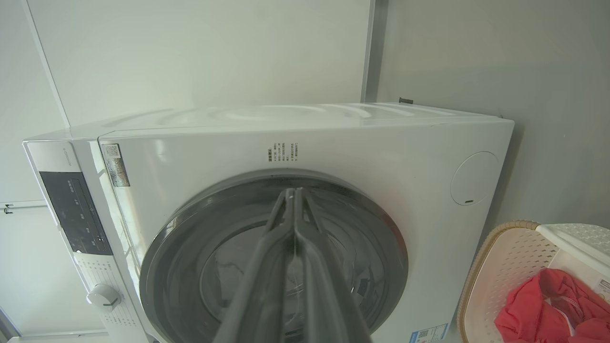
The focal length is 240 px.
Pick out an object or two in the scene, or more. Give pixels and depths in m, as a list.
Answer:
- basket (505, 276): 0.385 m

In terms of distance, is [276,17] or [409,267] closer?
[409,267]

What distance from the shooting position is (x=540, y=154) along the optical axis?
401 millimetres

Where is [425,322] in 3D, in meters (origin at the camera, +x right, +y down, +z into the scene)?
(0.299, 0.334, 0.571)

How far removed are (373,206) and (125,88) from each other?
0.926 meters

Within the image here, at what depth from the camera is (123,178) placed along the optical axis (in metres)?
0.359

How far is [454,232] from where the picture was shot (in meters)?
0.477

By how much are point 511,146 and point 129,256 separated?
76.2 centimetres

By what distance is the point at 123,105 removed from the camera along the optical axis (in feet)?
2.679

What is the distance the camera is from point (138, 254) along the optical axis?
1.352 ft

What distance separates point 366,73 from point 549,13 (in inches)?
22.83

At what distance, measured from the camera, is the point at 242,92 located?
0.859 m

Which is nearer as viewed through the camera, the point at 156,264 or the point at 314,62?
the point at 156,264

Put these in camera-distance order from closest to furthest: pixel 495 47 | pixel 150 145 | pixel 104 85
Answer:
1. pixel 150 145
2. pixel 495 47
3. pixel 104 85

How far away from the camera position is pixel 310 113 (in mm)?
522

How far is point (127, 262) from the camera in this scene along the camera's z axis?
0.432m

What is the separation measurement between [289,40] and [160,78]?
0.469 meters

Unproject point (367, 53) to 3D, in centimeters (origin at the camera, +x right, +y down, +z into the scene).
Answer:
(23.2, -50.6, 87.0)
